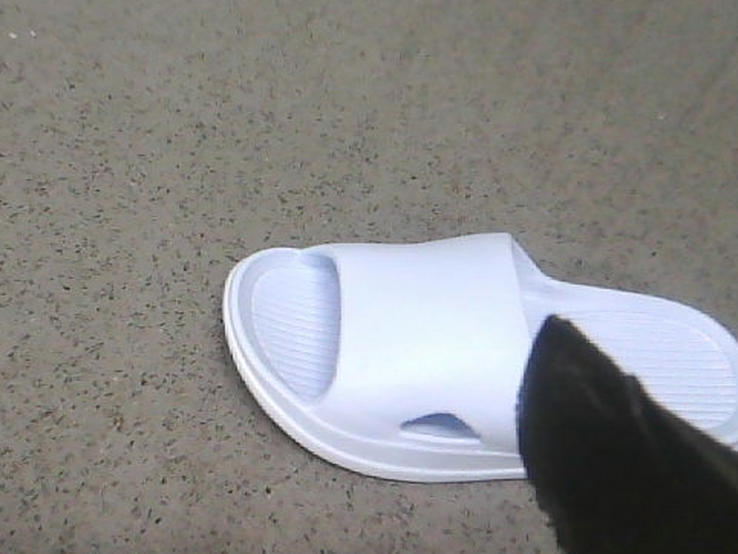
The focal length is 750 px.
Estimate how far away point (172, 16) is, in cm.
49.4
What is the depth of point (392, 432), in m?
0.296
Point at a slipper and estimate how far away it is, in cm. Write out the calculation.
Location: (385, 354)
Edges: (484, 234), (499, 478)
Size in the image = √((499 − 484)² + (478 − 234)²) = 244 px
Actual size ≈ 10.0 cm
Depth = focal length × actual size / size in the image = 750 × 10.0 / 244 = 30.7 cm
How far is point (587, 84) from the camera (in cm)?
50.0
